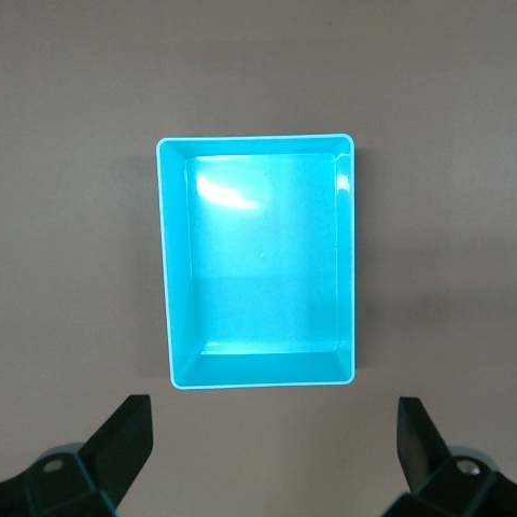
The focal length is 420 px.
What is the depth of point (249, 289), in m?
0.632
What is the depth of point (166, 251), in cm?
52.5
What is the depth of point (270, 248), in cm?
62.5
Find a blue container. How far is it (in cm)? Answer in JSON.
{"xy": [257, 209], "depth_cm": 61.7}
